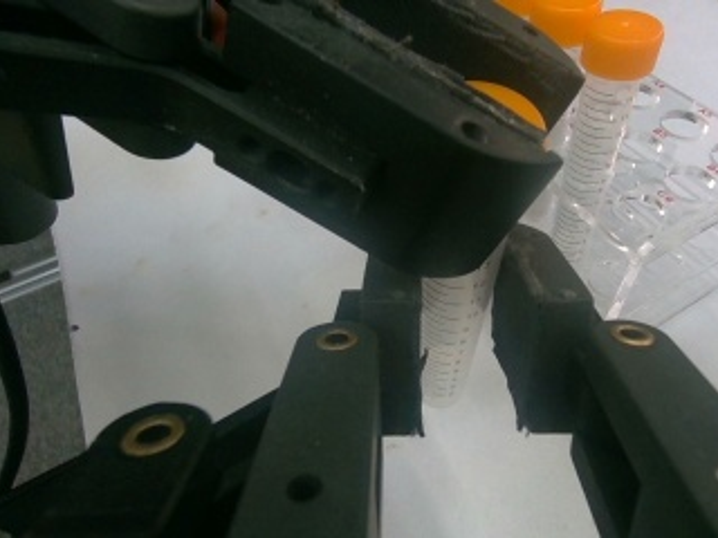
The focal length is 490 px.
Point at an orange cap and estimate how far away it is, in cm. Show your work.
Location: (624, 32)
Endpoints: (589, 33), (655, 55)
Apparent size = √((655 − 589)² + (55 − 33)²) = 70 px
True size ≈ 1.9 cm
Depth = focal length × true size / apparent size = 490 × 1.9 / 70 = 13.3 cm
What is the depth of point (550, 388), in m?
0.082
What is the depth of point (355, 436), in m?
0.055
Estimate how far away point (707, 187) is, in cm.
16.4
